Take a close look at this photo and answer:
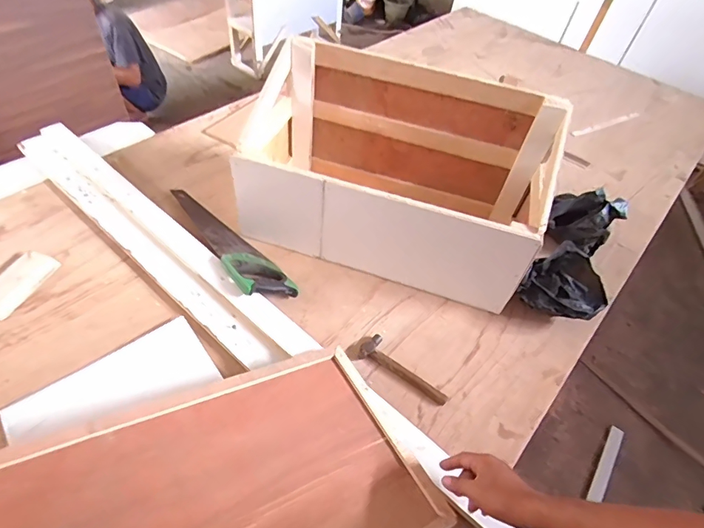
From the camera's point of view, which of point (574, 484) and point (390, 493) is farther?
point (574, 484)

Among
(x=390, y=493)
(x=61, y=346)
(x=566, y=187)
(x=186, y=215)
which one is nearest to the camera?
(x=390, y=493)

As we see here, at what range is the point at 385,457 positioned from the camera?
683mm

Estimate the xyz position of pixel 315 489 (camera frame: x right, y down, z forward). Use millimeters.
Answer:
(-51, 312, 617)

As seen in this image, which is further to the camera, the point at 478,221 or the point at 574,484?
the point at 574,484

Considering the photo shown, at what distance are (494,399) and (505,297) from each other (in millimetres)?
203

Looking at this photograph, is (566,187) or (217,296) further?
(566,187)

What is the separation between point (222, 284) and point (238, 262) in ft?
0.189

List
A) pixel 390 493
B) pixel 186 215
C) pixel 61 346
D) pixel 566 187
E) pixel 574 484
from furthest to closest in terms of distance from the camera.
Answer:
pixel 574 484
pixel 566 187
pixel 186 215
pixel 61 346
pixel 390 493

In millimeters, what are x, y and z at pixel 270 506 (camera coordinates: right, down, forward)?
(-108, 320, 590)

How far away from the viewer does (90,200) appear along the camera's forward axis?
3.364 ft

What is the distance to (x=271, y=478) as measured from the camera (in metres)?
0.622

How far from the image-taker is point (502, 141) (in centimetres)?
99.8

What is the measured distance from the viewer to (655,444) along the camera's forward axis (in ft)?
4.875

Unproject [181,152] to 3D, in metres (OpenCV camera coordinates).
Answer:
(-0.458, -0.299, 1.199)

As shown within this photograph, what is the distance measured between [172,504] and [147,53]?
206.9 cm

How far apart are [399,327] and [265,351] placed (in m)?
0.271

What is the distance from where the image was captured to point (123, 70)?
6.543ft

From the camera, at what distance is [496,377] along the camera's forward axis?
84.5cm

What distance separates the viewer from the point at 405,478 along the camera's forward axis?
2.198ft

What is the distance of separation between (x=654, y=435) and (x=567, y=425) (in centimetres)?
29.0

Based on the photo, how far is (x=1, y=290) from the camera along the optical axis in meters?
0.847

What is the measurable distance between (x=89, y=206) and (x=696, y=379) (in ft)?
6.780
